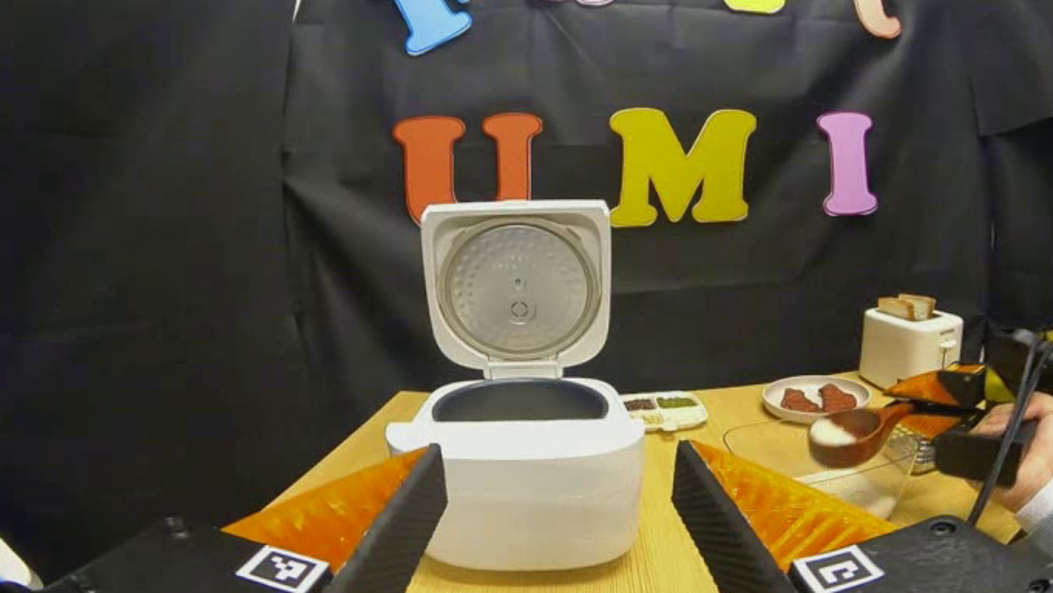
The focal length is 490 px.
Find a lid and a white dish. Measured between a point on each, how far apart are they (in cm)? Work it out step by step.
Lid: at (516, 254), depth ≈ 58.3 cm
White dish: at (805, 385), depth ≈ 79.5 cm
Offset in the image plane ≈ 56.3 cm
Depth offset = 79.5 - 58.3 = 21.2 cm
Total distance = √(offset in the image plane² + depth offset²) = √(56.3² + 21.2²) = 60.2 cm
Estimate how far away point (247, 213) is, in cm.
83.2
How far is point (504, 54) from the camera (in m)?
0.998
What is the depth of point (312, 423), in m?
0.933
